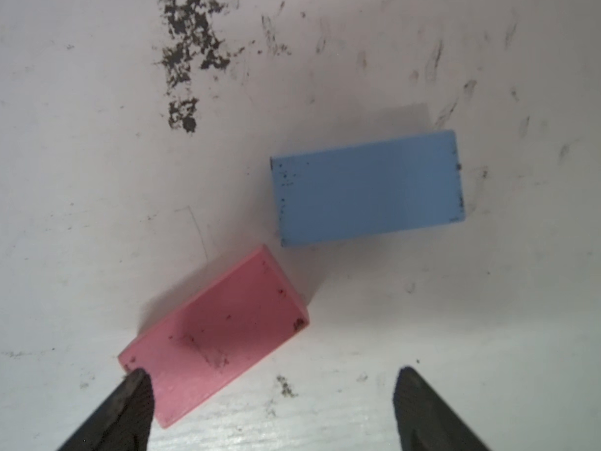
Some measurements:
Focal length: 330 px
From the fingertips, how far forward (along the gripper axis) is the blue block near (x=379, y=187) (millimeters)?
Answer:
35mm
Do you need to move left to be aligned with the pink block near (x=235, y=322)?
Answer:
yes
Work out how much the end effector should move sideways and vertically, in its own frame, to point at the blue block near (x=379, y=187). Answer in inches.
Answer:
right: 1.3in and up: 1.7in
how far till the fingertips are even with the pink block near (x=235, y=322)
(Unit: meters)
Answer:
0.018m
